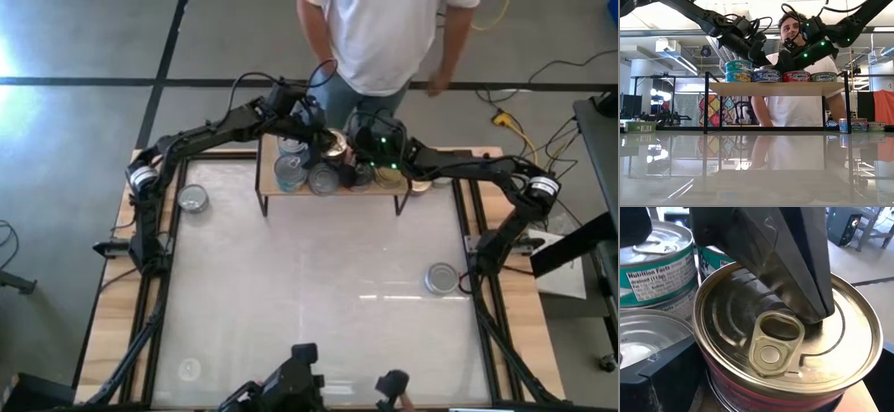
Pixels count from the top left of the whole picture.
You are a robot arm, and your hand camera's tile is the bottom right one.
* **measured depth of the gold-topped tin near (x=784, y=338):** 8.1 centimetres.
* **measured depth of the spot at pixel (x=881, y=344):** 7.5 centimetres.
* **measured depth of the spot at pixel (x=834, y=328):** 8.5 centimetres.
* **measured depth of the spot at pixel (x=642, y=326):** 12.5 centimetres.
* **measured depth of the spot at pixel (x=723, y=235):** 9.9 centimetres.
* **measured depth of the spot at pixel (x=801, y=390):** 6.7 centimetres.
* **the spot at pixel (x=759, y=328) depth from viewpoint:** 8.2 centimetres.
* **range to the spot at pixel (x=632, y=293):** 12.4 centimetres.
